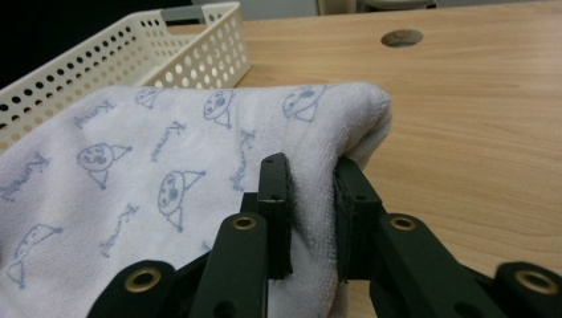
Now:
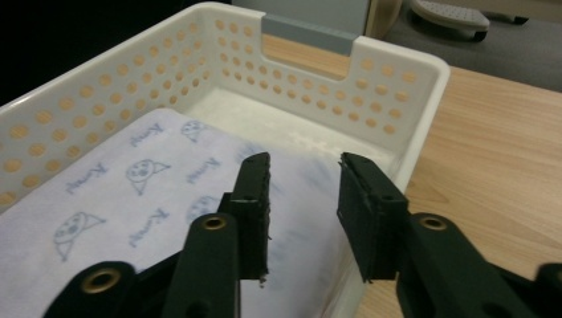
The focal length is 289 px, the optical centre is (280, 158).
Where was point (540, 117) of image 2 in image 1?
[347, 29]
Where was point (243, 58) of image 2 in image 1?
[161, 40]
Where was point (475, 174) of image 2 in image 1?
[294, 65]
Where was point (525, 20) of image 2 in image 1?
out of view
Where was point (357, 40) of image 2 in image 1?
[203, 7]
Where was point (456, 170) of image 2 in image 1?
[284, 66]
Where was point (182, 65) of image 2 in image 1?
[126, 51]
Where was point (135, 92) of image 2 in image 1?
[99, 67]
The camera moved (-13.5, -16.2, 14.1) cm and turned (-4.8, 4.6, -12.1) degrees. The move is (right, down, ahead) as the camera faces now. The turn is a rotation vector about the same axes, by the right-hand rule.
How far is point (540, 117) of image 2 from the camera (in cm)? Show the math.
Match in image 1: (347, 29)
Lens distortion: small
With the camera's turn undone = (347, 29) rotated by (4.8, -4.6, 12.1) degrees = (354, 17)
Parallax in x = 354 − 540 = -186 px
Pixels from centre = 354 − 280 = 74 px
Depth = (focal length × move right − pixels from centre × move ahead) ÷ parallax = (289 × (-13.5) − 74 × 14.1) ÷ (-186) = (-3901.5 − 1043.4) ÷ (-186) = -4944.9 ÷ (-186) = 26.6 cm
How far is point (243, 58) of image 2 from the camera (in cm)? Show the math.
Match in image 1: (161, 40)
Lens distortion: small
With the camera's turn undone = (161, 40) rotated by (4.8, -4.6, 12.1) degrees = (160, -21)
Parallax in x = 160 − 243 = -83 px
Pixels from centre = 160 − 280 = -120 px
Depth = (focal length × move right − pixels from centre × move ahead) ÷ parallax = (289 × (-13.5) − (-120) × 14.1) ÷ (-83) = (-3901.5 − (-1692)) ÷ (-83) = -2209.5 ÷ (-83) = 26.6 cm
